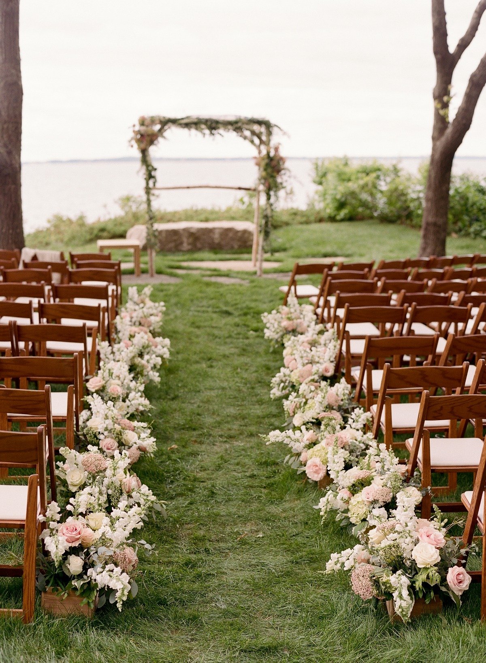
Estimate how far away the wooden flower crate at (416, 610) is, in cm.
298.6
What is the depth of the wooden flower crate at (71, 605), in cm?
296.5
